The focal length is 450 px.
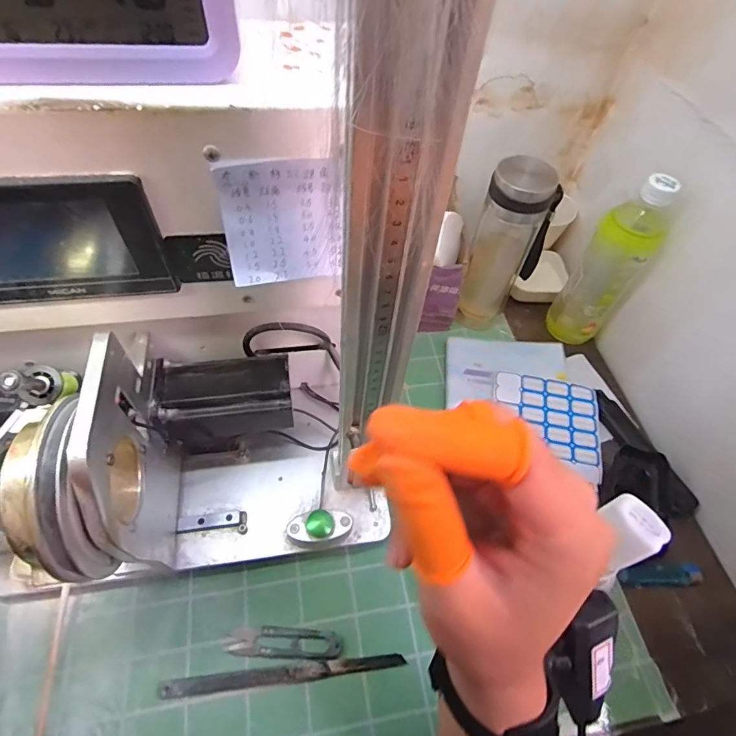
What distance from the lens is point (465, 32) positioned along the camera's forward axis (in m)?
0.131

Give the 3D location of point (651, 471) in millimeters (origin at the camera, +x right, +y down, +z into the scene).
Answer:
(293, 107, 468)

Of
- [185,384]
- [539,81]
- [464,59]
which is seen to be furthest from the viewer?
[539,81]

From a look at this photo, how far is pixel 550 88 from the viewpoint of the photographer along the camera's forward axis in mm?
518

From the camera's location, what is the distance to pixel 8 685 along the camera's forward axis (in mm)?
360

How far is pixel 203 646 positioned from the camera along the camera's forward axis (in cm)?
38.5

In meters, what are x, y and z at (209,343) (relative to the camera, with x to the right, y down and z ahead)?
(-0.150, -0.023, 0.429)

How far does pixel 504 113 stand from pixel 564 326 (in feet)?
0.864

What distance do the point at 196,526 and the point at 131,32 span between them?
36.9 centimetres

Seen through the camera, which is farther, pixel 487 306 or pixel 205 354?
pixel 487 306

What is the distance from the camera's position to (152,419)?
368 mm

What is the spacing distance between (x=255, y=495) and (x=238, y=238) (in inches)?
10.37

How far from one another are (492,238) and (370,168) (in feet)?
1.238

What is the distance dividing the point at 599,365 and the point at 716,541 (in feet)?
0.739

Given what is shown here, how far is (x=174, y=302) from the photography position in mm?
320

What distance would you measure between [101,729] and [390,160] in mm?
455

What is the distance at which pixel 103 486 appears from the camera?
0.930 ft

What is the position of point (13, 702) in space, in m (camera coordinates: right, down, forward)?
(-0.276, 0.261, 0.354)

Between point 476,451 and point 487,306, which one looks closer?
point 476,451

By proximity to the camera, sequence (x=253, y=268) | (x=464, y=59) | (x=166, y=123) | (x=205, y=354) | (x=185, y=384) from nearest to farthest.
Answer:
(x=464, y=59) < (x=166, y=123) < (x=253, y=268) < (x=185, y=384) < (x=205, y=354)

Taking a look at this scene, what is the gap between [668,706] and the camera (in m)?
0.376

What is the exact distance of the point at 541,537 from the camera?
0.155 metres

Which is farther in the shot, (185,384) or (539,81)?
(539,81)
